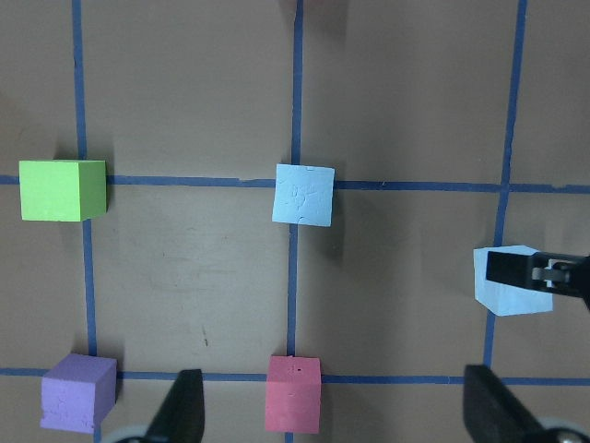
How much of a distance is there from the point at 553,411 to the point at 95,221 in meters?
0.600

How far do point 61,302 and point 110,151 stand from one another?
18.9 centimetres

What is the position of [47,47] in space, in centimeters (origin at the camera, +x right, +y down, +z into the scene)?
(-27.1, -18.6, 45.6)

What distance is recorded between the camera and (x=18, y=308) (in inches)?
19.83

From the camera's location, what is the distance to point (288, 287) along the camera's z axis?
501mm

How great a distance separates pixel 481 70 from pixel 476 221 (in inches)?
6.56

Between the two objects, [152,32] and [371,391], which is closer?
[152,32]

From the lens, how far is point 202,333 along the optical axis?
51.0cm

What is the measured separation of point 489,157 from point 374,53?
0.562 ft

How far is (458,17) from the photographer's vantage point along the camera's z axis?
45.3 cm

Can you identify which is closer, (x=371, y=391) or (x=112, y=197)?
(x=112, y=197)

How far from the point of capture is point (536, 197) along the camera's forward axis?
1.591 feet

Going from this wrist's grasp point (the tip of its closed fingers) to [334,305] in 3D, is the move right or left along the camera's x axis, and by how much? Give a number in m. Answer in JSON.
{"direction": "right", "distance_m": 0.030}

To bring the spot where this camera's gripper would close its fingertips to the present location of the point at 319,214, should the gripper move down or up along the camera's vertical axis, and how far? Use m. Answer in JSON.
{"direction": "up", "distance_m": 0.065}

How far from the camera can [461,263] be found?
49.7 centimetres

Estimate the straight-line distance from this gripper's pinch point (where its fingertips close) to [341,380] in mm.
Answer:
387

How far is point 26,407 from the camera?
524 millimetres

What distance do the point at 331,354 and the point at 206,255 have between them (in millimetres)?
192

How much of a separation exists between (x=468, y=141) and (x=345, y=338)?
0.267 metres

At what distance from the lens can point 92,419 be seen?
18.16 inches

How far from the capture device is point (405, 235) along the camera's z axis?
1.613 feet

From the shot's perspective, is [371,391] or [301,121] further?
[371,391]

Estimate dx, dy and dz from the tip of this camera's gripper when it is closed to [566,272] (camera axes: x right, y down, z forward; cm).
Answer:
(19.2, -1.9, 16.4)

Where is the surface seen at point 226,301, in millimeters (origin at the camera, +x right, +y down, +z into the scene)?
(-86, 95, 503)

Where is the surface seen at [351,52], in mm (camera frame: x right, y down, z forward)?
(57, -181, 459)
